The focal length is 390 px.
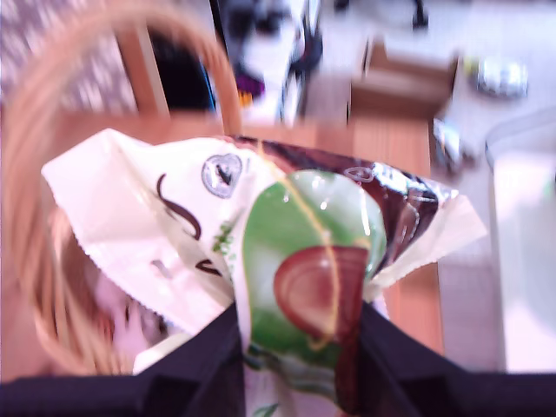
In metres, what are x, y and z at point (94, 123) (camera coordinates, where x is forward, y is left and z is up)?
(0.515, 0.247, 0.117)

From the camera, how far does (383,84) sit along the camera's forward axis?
53.62 inches

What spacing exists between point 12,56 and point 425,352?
623 millimetres

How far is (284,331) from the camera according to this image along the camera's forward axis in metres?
0.092

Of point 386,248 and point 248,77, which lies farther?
point 248,77

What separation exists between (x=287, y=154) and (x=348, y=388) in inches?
2.42

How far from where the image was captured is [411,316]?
1.098 feet

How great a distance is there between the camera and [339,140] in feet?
1.525

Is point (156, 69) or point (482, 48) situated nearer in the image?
point (156, 69)

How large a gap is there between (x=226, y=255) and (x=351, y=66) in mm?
1679

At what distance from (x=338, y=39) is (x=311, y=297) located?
185.8cm

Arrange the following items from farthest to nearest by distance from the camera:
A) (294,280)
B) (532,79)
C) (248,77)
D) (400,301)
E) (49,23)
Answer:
1. (532,79)
2. (248,77)
3. (49,23)
4. (400,301)
5. (294,280)

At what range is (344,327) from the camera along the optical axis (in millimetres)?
93

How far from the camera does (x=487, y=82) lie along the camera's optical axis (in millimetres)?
1456

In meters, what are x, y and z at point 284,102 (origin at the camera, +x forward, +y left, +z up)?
(1.134, -0.002, 0.318)

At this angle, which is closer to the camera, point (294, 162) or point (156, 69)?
point (294, 162)

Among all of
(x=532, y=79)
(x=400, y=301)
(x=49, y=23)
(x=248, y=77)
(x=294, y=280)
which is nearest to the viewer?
(x=294, y=280)

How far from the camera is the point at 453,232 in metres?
0.112

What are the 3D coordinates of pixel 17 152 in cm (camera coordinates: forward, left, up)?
(13.5, 9.1, 2.1)

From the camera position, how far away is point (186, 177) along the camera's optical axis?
0.107m

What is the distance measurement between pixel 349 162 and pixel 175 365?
2.59 inches

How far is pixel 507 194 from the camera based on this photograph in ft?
1.330

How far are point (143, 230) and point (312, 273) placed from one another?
5.2 cm
